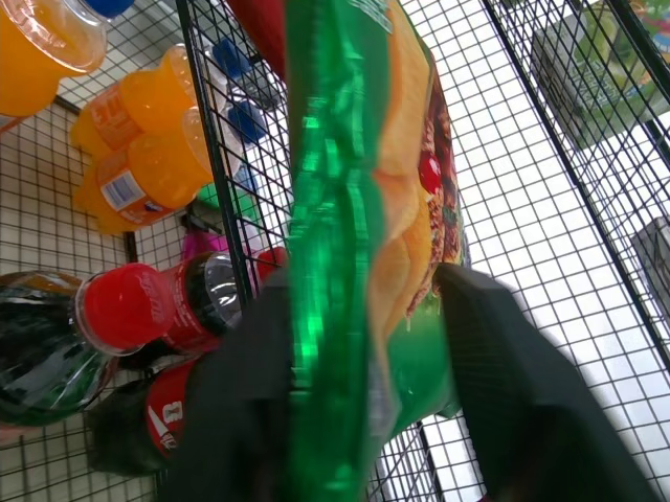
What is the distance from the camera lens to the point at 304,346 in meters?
0.068

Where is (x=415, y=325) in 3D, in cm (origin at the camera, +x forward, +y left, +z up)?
(10.6, -2.2, -2.0)

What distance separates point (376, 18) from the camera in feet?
0.297

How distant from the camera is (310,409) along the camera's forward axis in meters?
0.067

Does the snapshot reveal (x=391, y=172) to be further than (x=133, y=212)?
No

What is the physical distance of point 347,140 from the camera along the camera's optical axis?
74 millimetres

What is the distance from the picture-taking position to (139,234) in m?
0.396

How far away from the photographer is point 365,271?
7.0cm

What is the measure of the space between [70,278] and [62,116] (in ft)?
0.840

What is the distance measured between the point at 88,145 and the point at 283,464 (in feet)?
1.190

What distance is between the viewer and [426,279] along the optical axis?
103 millimetres

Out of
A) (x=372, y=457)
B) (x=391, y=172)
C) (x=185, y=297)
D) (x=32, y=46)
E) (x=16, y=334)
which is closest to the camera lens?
(x=372, y=457)

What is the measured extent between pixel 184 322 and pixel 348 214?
220 mm

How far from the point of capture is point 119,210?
12.79 inches

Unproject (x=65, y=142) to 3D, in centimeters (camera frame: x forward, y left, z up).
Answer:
(35.6, 22.9, 9.3)

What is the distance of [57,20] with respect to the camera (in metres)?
0.201

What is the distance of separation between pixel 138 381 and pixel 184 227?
0.222m

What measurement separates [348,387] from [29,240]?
314 millimetres

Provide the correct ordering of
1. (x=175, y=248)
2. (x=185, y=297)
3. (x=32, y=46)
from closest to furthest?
1. (x=32, y=46)
2. (x=185, y=297)
3. (x=175, y=248)

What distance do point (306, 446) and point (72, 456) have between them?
27.4cm

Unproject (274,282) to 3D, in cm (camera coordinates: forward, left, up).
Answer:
(8.4, 1.1, -0.7)

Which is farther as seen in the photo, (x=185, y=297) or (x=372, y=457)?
(x=185, y=297)

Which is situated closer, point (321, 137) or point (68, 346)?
point (321, 137)
